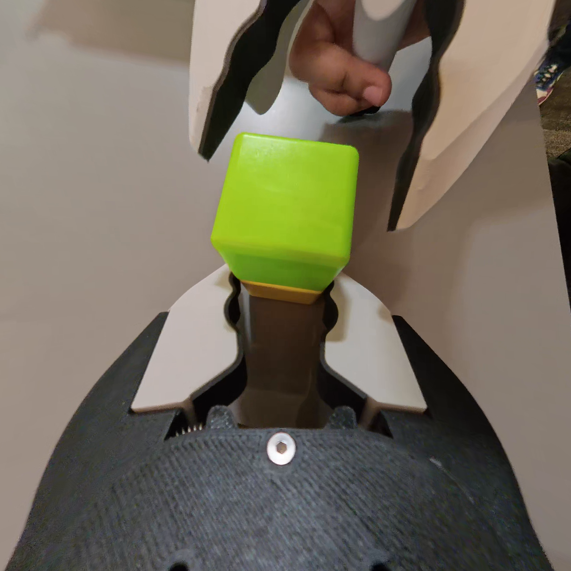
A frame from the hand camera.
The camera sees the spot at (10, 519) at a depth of 12.3 cm.
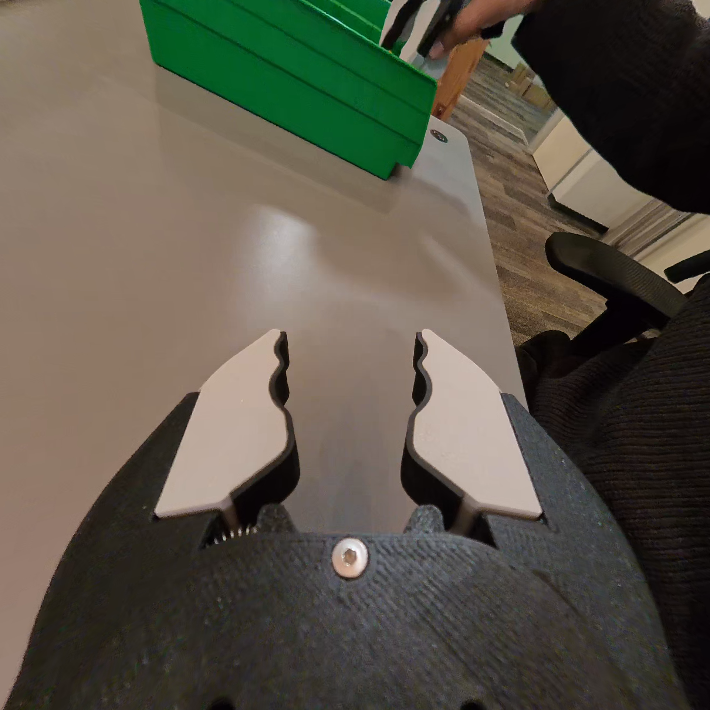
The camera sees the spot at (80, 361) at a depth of 15.0 cm.
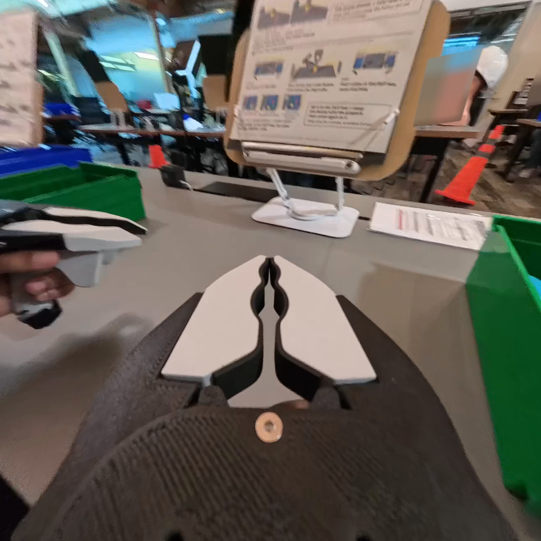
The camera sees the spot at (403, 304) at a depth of 30.9 cm.
